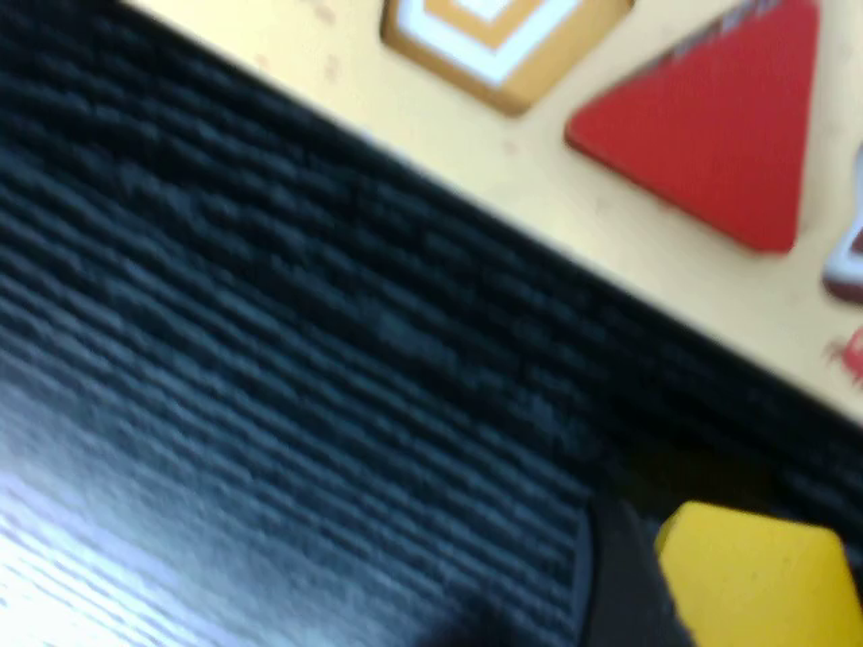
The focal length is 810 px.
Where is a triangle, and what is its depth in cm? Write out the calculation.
Location: (715, 128)
Edges: (590, 103), (808, 129)
Size in pixels = sqrt((808 - 590)^2 + (129 - 103)^2) = 220 px
True size: about 3.3 cm
Depth = focal length * true size / size in pixels = 810 * 3.3 / 220 = 12.2 cm
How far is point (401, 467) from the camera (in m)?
0.141
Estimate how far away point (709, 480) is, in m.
0.139
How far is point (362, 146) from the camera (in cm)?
13.2
